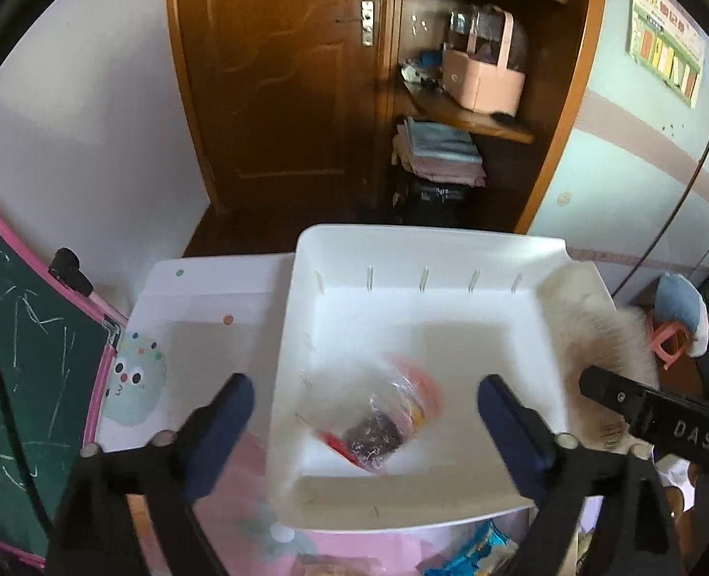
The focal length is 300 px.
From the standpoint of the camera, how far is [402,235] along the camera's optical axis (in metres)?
0.274

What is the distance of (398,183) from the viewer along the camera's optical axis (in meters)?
1.122

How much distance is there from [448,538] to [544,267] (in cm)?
30.4

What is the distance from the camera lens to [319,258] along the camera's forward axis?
29.0 centimetres

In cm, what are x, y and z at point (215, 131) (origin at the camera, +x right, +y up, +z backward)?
(-64.8, 73.0, -114.6)

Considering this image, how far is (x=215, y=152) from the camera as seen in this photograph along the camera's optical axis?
1.232 meters

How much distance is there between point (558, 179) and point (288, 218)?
120.4 cm

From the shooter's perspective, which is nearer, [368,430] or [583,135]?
[368,430]

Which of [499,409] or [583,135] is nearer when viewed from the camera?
[499,409]

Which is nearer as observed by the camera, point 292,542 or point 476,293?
point 292,542

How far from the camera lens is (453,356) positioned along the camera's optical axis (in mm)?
287

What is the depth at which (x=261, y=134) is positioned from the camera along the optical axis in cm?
118.4

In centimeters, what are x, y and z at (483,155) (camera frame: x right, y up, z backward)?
(45.5, 47.3, -91.8)

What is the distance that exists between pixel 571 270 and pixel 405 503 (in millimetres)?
305

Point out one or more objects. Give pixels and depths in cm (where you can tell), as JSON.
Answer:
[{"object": "white plastic bin", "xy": [461, 247], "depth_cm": 28.5}, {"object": "blue snack packet", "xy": [466, 558]}, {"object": "clear snack bag", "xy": [381, 429]}, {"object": "pale tabletop", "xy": [204, 307], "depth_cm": 32.2}]

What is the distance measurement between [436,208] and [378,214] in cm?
48.8

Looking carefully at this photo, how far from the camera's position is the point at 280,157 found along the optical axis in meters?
1.283

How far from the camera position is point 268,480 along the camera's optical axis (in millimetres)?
141
